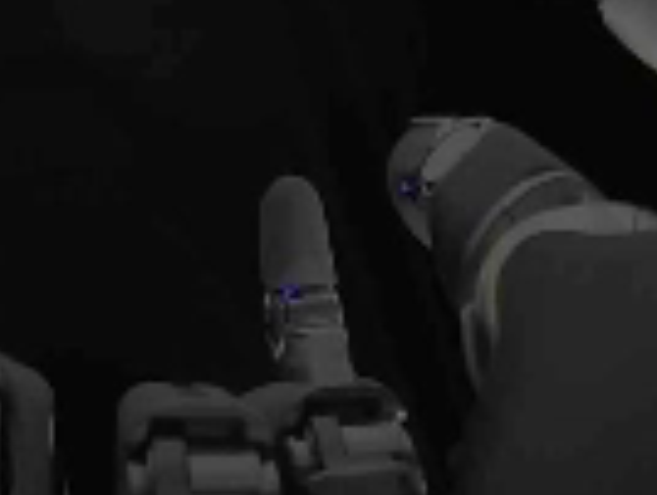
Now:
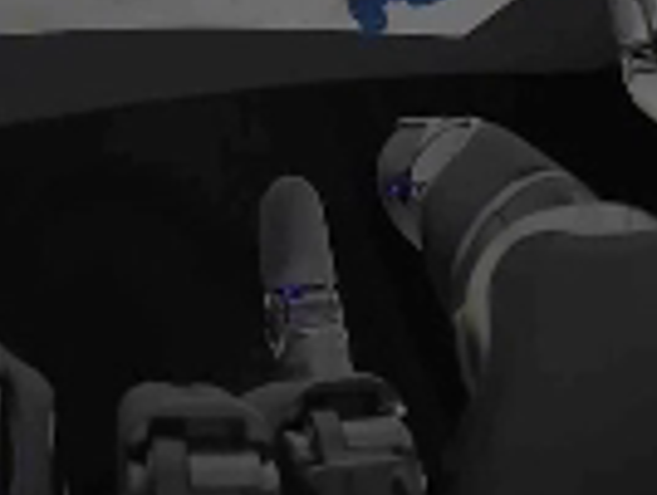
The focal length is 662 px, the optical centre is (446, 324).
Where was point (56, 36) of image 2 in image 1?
out of view
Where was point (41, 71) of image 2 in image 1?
out of view
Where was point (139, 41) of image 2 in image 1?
out of view
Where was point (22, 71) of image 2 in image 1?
out of view
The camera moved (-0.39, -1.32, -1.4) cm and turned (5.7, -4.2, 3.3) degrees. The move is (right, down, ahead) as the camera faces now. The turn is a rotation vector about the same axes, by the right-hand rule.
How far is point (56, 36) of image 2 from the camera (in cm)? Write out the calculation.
Match in image 1: out of view, so can't triangulate
Depth by eye ≈ 28.4 cm
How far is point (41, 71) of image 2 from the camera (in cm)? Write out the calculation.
Match in image 1: out of view, so can't triangulate
Depth by eye ≈ 30.3 cm
